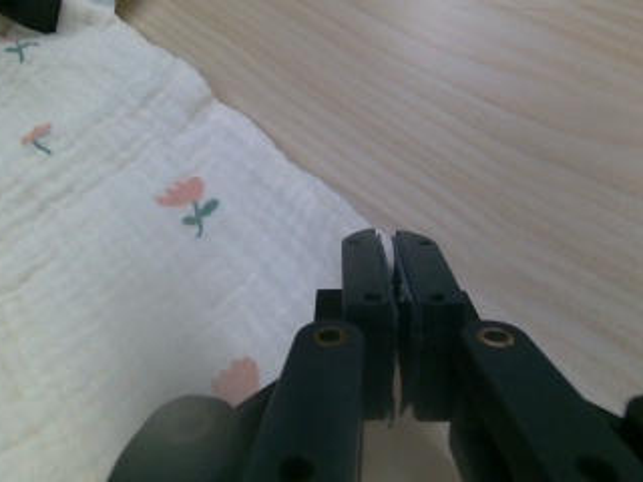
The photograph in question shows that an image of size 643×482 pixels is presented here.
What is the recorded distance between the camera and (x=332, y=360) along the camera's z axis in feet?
0.209

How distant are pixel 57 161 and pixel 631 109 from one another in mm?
220

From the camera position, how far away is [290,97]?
0.589ft

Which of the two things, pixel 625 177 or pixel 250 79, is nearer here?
pixel 625 177

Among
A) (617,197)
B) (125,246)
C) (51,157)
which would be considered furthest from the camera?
(51,157)

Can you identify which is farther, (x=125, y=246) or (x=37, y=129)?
(x=37, y=129)

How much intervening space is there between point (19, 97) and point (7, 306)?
112mm

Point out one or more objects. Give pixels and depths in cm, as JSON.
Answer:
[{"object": "cloth", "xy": [93, 264], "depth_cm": 15.4}]

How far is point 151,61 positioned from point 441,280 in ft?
0.609

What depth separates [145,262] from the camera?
0.151 m

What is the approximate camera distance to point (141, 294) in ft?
0.476

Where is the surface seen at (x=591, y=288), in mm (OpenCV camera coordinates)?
(77, 13, 119)

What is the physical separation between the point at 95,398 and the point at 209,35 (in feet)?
0.543

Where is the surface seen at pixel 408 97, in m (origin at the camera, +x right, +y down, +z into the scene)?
(0.034, -0.056, 0.168)

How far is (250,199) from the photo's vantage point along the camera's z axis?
6.18 inches

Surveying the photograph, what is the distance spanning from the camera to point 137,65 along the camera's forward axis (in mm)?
208

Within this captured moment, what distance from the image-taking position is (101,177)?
17.5 centimetres

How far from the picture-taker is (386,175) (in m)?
0.152
